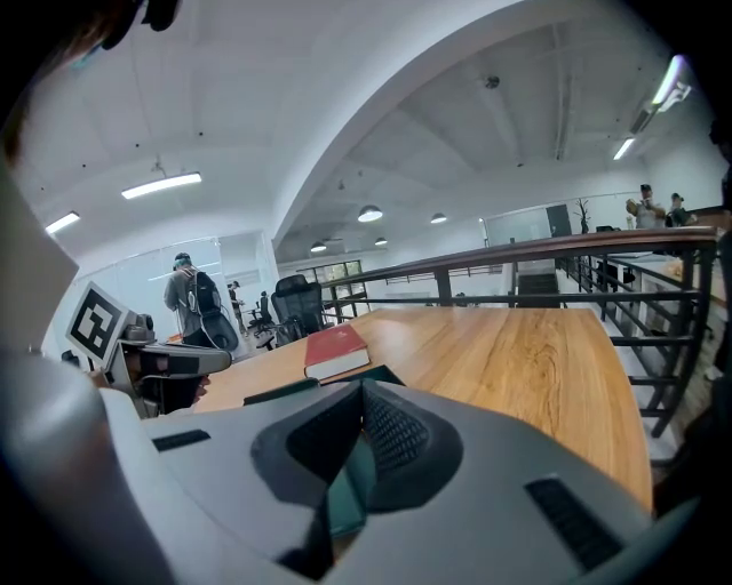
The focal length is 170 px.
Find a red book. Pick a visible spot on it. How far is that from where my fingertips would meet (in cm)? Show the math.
Where the fingertips would meet: at (354, 377), depth ≈ 10.7 cm
Red book: at (336, 350), depth ≈ 45.2 cm
Forward = object depth - fingertip depth = 45.2 - 10.7 = 34.5 cm
Right of the fingertips ≈ -6.9 cm
Down from the fingertips ≈ 9.3 cm
Total distance = √(forward² + right² + down²) = √(34.5² + (-6.9)² + 9.3²) = 36.4 cm
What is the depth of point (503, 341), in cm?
36.1
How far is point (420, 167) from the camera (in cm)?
356.8
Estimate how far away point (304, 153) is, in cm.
153.9
